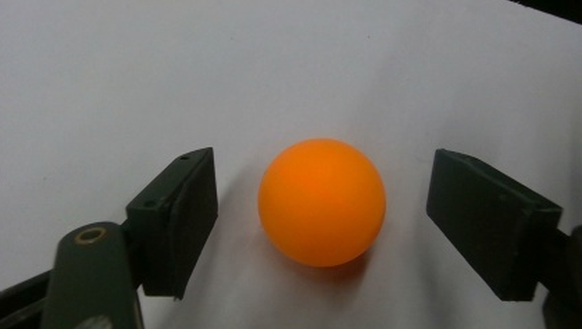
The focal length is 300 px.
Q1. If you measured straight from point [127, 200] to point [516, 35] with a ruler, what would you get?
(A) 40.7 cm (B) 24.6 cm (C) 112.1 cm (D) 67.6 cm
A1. B

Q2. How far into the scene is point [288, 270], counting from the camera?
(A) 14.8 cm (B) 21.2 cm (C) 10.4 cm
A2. C

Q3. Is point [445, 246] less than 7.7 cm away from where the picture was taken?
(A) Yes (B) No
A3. B

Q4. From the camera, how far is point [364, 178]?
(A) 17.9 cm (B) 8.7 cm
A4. B

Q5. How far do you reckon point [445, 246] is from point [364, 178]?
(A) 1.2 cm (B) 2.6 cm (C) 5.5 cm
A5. C

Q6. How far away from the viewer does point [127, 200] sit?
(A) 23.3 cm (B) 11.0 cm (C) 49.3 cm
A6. B

